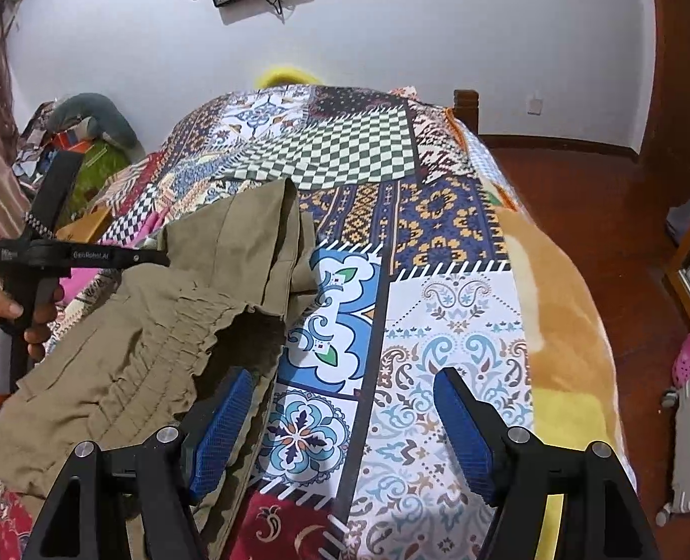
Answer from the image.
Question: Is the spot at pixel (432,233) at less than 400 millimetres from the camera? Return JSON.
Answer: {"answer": true}

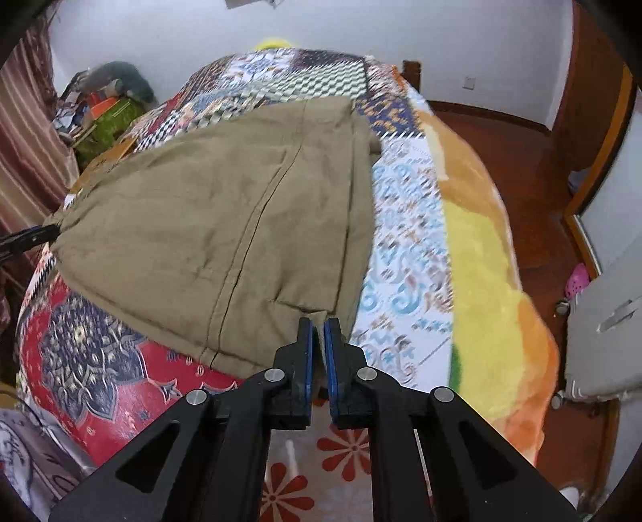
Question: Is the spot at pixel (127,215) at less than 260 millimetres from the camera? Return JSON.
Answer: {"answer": true}

